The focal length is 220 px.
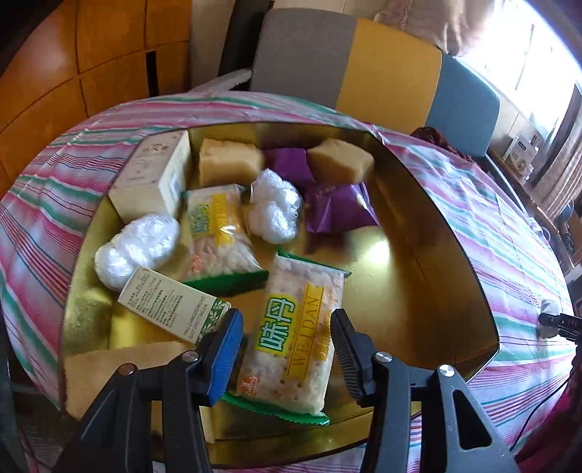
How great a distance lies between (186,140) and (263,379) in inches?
8.80

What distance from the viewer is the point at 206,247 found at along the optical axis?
0.479 feet

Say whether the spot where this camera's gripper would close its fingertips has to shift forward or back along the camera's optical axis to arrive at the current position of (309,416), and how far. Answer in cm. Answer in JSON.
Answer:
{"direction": "back", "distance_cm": 3.1}

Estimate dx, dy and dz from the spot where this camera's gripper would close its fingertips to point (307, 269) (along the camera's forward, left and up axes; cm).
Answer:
(1.0, -1.4, 2.5)

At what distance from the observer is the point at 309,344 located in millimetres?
115

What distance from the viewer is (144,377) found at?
63mm

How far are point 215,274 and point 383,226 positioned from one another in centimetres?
16.8

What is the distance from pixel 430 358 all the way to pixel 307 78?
950 mm

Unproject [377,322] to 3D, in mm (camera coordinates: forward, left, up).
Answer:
(157, -70, -52)

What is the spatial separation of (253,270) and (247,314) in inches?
1.22

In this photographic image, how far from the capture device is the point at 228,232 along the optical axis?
153 millimetres

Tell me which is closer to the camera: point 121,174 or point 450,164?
point 121,174

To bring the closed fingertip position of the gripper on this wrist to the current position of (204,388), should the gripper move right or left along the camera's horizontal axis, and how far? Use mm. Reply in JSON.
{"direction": "left", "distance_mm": 27}

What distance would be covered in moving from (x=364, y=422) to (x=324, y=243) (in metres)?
0.147

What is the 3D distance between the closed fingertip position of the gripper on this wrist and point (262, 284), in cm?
3.7

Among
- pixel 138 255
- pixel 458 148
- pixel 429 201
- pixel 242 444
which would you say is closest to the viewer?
pixel 242 444

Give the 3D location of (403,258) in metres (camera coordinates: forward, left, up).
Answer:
(0.194, -0.112, -0.004)

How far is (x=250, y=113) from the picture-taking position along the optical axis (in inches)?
13.34

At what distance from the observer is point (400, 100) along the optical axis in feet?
2.122

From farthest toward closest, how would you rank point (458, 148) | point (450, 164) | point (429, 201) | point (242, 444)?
1. point (458, 148)
2. point (450, 164)
3. point (429, 201)
4. point (242, 444)

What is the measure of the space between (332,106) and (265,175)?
79.7 centimetres

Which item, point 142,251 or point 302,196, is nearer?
point 142,251

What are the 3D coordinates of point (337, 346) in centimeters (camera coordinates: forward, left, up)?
(10.1, -2.5, -4.5)

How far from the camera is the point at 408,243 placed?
0.201m

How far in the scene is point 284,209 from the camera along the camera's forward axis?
6.46 inches

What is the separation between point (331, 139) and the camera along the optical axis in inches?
9.09

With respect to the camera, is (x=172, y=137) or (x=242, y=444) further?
(x=172, y=137)
